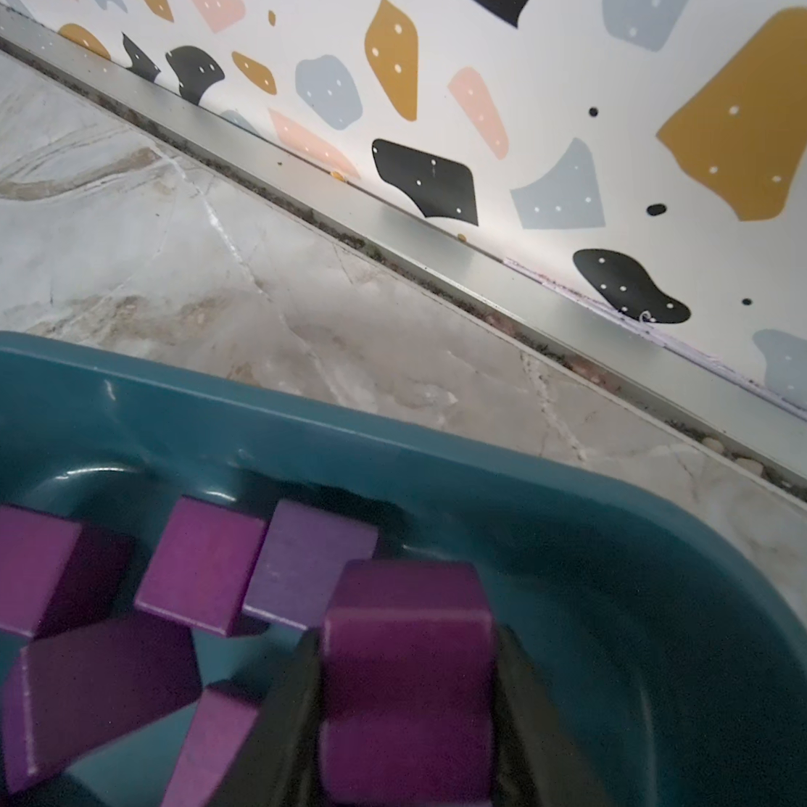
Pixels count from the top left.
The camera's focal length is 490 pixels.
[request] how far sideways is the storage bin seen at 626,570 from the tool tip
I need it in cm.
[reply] Right: 5.4 centimetres
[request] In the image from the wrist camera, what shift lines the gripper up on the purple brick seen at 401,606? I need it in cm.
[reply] Left: 0.2 centimetres / up: 1.6 centimetres
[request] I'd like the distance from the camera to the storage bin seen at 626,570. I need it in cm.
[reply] 12.3 centimetres
